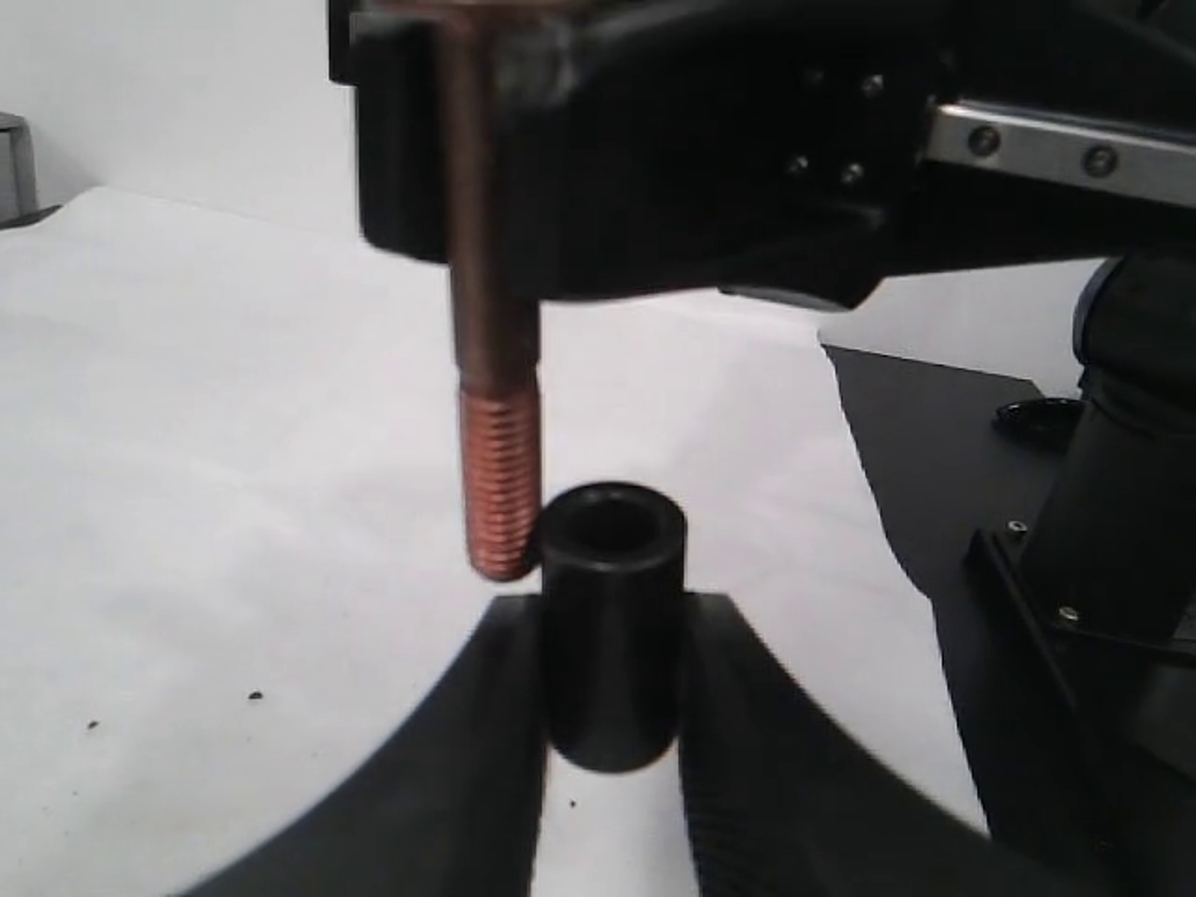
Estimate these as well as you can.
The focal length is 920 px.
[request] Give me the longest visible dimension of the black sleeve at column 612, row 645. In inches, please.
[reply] 1.4 in
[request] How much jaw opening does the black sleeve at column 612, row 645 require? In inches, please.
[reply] 0.7 in
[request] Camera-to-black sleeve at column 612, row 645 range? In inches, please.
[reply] 4.2 in
